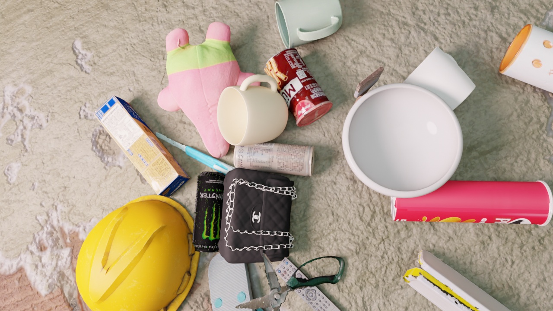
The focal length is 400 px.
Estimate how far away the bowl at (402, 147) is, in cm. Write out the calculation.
Opposite edges: (342, 140), (462, 140)
Physical size ≈ 18.8 cm
Size in pixels = 462 - 342 = 120 px
Distance from the camera = focal length · physical size / size in pixels = 400 · 18.8 / 120 = 62.7 cm
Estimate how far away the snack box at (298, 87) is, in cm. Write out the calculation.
Opposite edges: (276, 54), (317, 119)
Physical size ≈ 13.5 cm
Size in pixels = √((317 - 276)² + (119 - 54)²) = 77 px
Distance from the camera = focal length · physical size / size in pixels = 400 · 13.5 / 77 = 70.1 cm
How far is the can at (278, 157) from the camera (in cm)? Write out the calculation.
Opposite edges: (233, 154), (313, 161)
Physical size ≈ 14.0 cm
Size in pixels = √((313 - 233)² + (161 - 154)²) = 80 px
Distance from the camera = focal length · physical size / size in pixels = 400 · 14.0 / 80 = 70.0 cm
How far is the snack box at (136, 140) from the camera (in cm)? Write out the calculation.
Opposite edges: (105, 102), (176, 190)
Physical size ≈ 20.8 cm
Size in pixels = √((176 - 105)² + (190 - 102)²) = 113 px
Distance from the camera = focal length · physical size / size in pixels = 400 · 20.8 / 113 = 73.6 cm
